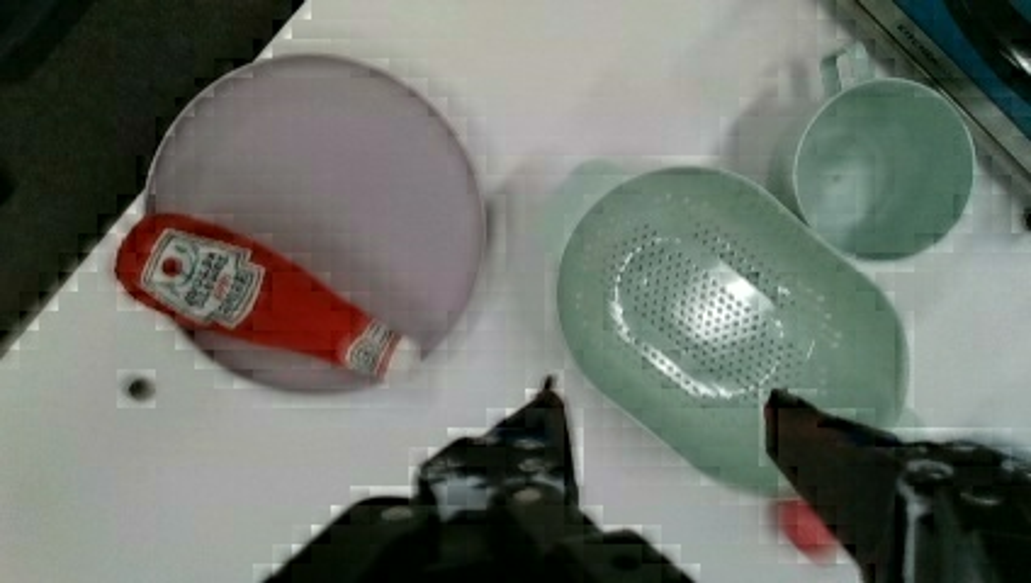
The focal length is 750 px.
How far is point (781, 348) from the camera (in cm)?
52.7
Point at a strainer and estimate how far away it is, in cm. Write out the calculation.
Position in the image: (730, 317)
Edges: (647, 426), (811, 233)
Size in pixels = √((811 - 647)² + (426 - 233)²) = 253 px
Actual size ≈ 17.1 cm
Distance from the camera = focal length × actual size / size in pixels = 750 × 17.1 / 253 = 50.7 cm
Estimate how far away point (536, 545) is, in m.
0.093
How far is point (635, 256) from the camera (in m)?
0.530
